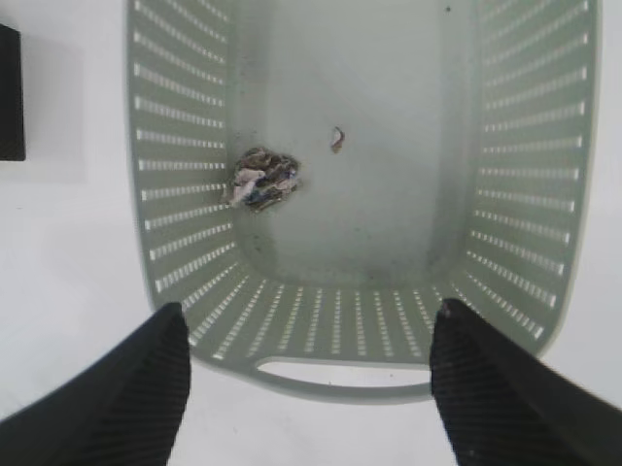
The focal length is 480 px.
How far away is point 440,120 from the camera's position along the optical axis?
0.248 metres

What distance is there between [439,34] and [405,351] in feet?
0.518

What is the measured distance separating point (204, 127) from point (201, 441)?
0.585ft

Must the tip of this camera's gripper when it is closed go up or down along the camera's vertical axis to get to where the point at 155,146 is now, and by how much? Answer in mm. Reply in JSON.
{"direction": "up", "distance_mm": 52}

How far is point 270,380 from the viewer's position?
16.8cm

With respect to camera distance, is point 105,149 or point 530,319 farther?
point 105,149

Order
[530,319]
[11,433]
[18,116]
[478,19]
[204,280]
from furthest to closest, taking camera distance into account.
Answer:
[18,116], [478,19], [204,280], [530,319], [11,433]

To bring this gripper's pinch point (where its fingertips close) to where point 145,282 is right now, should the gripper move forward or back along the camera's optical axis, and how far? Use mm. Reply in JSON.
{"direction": "forward", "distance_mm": 48}

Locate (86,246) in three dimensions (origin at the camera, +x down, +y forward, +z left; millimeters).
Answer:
(18, 270, 127)

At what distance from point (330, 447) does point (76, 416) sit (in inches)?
8.89

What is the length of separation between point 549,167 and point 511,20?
0.074 metres

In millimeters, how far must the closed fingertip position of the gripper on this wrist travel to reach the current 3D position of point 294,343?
81

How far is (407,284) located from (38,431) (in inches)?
8.09

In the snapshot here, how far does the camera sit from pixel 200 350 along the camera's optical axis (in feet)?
0.580

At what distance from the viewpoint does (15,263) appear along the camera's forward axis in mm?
274

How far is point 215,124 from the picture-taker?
0.787 feet

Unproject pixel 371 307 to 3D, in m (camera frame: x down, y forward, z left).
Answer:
(0.046, 0.235, -0.029)

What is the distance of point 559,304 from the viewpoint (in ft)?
0.539

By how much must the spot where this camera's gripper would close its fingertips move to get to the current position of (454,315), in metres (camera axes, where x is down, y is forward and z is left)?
(-0.003, -0.015, -0.033)

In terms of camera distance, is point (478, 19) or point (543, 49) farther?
point (478, 19)

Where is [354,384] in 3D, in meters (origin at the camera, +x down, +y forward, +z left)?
(0.094, 0.265, -0.023)

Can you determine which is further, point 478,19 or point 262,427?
point 262,427

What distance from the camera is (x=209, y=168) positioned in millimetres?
232

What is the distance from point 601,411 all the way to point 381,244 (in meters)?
0.185

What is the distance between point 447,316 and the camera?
0.106 metres

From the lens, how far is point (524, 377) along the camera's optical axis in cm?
8.2

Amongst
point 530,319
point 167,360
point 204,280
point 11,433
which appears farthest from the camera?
point 204,280
